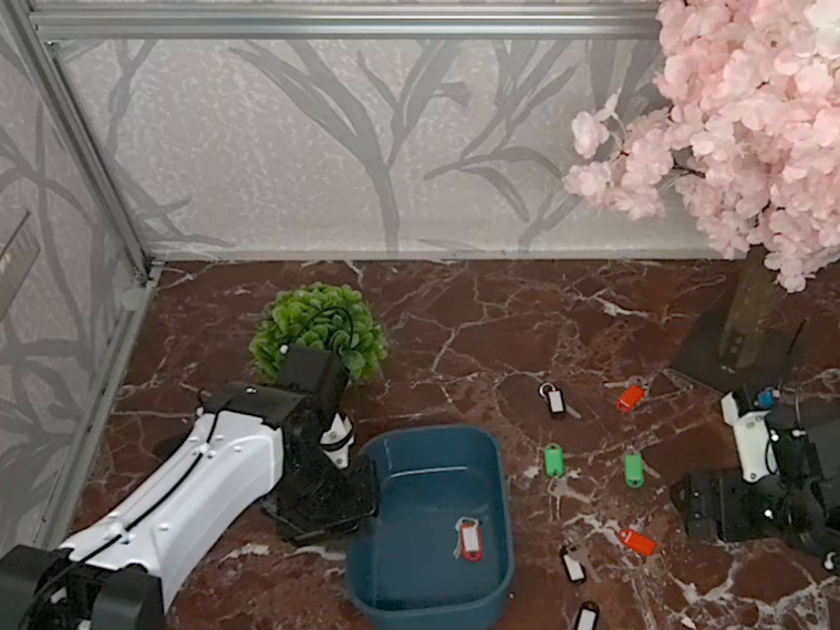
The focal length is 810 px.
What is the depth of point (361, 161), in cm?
114.5
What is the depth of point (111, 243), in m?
1.203
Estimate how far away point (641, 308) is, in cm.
117.7
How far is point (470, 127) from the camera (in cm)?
110.5
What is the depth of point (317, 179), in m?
1.164
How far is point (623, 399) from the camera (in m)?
1.071
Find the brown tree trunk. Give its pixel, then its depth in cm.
(739, 344), 105.4 cm
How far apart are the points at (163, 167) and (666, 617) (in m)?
0.890
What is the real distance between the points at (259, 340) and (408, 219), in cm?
33.6
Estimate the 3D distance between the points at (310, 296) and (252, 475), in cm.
43.3
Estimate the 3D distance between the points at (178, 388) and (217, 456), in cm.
56.1
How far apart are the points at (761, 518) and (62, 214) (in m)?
0.941
